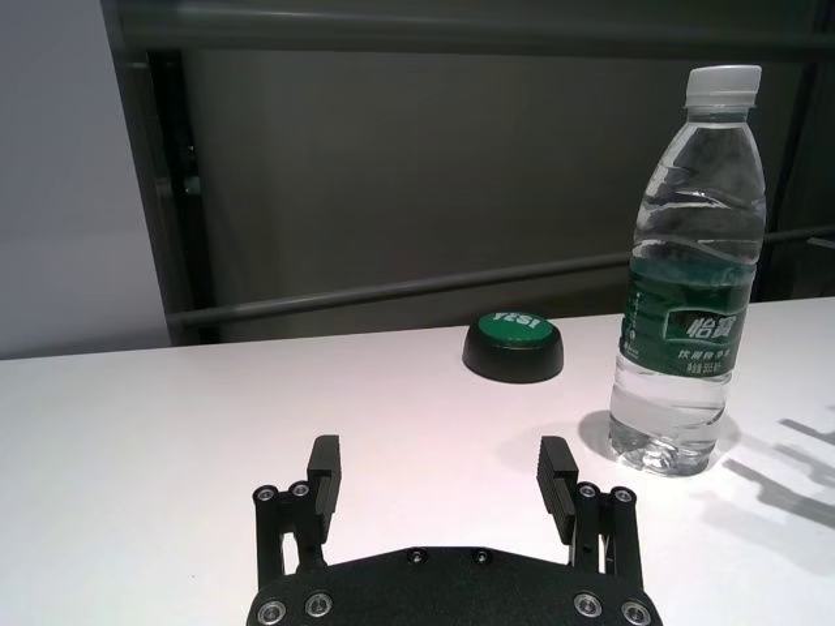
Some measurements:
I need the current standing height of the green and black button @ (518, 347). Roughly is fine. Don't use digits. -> Four centimetres.
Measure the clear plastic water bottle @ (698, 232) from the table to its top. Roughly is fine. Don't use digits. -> Twenty-two centimetres.
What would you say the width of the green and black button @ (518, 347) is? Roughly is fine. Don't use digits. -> Eight centimetres.
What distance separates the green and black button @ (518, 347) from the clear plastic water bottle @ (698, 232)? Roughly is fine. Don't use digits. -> Seventeen centimetres.
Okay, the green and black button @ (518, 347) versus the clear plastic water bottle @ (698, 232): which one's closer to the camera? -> The clear plastic water bottle.
